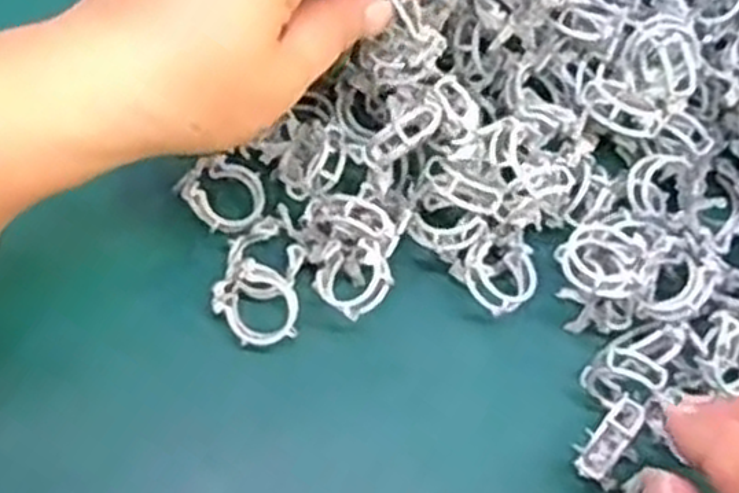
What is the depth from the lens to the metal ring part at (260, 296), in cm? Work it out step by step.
Edges: (255, 256), (255, 349)
True span parallel to the image plane: about 3.2 cm
Apparent span = 349 - 256 = 93 px
Focal length: about 970 px
Distance = focal length * true span / apparent span = 970 * 3.2 / 93 = 33.4 cm
